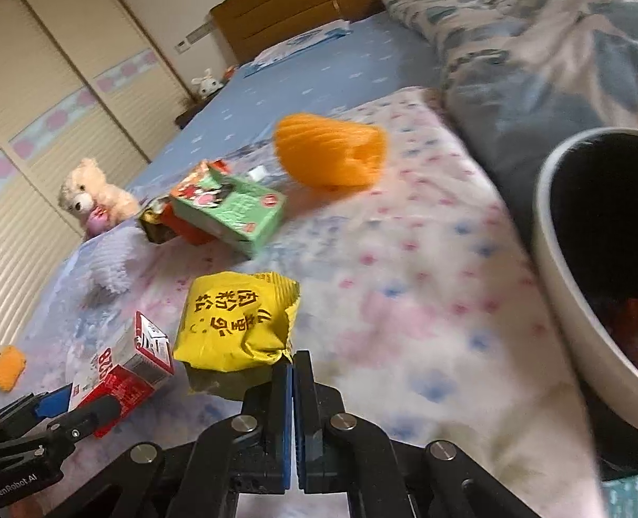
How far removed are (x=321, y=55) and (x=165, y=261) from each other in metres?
1.262

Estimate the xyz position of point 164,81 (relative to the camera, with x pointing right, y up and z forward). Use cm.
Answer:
(-116.3, 141.8, 205.2)

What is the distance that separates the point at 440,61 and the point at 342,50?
679 mm

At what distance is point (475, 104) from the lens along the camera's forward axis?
10.32 inches

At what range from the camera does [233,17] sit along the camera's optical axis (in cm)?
173.3

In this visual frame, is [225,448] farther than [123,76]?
No

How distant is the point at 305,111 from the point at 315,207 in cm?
55.4

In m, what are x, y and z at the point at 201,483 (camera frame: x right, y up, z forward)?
(-0.023, -0.046, 0.052)

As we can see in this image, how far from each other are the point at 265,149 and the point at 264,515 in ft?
1.301

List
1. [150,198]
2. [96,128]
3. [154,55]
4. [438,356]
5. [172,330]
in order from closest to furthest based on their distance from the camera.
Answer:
[438,356]
[172,330]
[150,198]
[96,128]
[154,55]

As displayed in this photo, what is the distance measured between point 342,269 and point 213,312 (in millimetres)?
100

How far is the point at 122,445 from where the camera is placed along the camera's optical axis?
0.167 m

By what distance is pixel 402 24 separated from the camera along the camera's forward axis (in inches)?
43.03

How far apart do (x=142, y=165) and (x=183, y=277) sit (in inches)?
77.12

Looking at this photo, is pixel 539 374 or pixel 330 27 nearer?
pixel 539 374

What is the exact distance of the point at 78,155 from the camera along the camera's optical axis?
1383 mm

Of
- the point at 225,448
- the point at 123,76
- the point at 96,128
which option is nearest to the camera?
the point at 225,448

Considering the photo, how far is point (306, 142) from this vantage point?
0.747 ft

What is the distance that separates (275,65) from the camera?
4.908ft

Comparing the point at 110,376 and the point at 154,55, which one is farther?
the point at 154,55

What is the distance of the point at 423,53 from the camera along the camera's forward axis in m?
0.720

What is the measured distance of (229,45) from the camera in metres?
1.897

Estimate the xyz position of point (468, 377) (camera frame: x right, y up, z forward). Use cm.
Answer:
(6.4, -4.8, 11.9)
